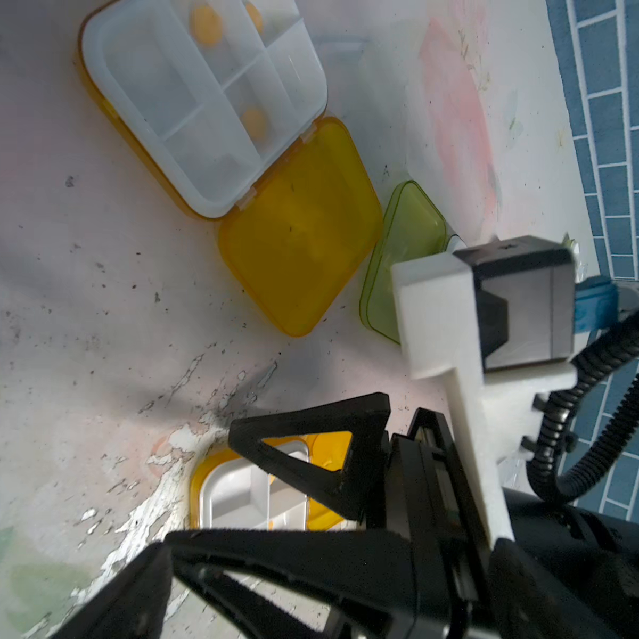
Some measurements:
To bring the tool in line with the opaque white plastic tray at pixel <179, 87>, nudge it left.
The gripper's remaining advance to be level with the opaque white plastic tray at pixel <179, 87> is 109 millimeters.
